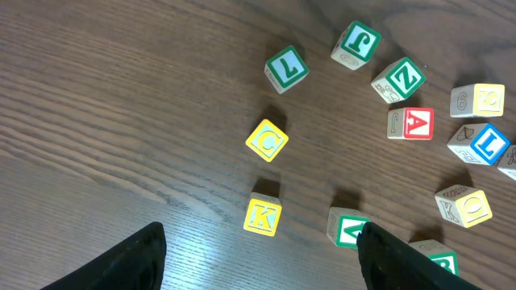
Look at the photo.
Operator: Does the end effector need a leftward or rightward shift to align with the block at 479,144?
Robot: Right, as far as I can tell.
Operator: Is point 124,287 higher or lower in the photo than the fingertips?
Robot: Point 124,287 is lower in the photo.
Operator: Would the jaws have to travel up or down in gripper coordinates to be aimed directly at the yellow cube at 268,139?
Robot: Go down.
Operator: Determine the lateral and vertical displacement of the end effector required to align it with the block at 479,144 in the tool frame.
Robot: Shift 21.1 centimetres to the right and 3.7 centimetres down.
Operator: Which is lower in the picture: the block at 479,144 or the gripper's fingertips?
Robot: The gripper's fingertips are lower in the picture.
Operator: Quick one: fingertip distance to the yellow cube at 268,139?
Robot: My estimate: 15.2 centimetres.
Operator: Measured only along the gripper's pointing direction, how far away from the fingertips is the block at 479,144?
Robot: Close to 15.4 centimetres.
